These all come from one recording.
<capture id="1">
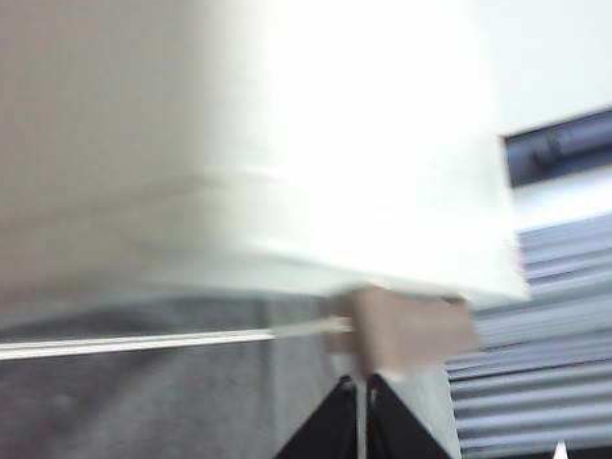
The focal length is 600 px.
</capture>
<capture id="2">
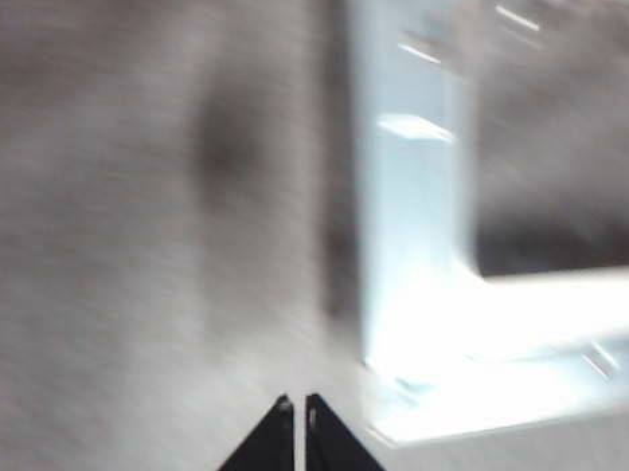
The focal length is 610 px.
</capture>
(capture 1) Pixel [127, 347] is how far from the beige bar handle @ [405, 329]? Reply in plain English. I get 21.5 centimeters.
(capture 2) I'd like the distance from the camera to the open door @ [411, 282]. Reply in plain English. It's roughly 17.1 centimeters from the lens.
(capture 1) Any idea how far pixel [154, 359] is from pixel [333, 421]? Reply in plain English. It's about 29.3 centimeters.
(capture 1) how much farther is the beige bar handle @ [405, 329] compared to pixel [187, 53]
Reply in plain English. Just about 6.7 centimeters.
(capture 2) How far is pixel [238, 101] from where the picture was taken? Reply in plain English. Roughly 19.2 centimeters.
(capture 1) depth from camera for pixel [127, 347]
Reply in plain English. That's 35.1 centimeters.
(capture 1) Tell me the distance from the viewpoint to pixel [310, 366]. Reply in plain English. Close to 54.8 centimeters.
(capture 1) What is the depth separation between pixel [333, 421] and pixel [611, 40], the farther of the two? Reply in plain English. My estimate is 92.1 centimeters.
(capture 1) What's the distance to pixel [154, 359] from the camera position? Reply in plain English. Maybe 36.9 centimeters.
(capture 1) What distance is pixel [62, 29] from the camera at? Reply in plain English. 12.8 centimeters from the camera.
